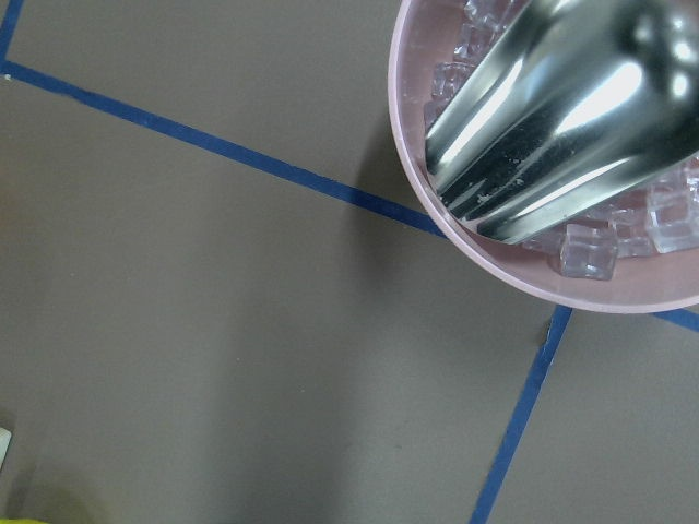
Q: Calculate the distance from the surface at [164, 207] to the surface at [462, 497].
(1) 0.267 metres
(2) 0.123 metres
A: 1
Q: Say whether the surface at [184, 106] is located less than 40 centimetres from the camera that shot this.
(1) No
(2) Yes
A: 2
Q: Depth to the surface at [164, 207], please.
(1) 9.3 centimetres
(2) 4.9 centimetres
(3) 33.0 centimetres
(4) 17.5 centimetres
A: 3
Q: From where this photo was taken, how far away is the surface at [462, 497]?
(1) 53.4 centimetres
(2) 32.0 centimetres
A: 2
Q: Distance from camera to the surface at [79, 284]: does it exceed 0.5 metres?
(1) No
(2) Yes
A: 1
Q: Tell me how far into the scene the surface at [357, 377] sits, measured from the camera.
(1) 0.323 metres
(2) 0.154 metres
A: 1
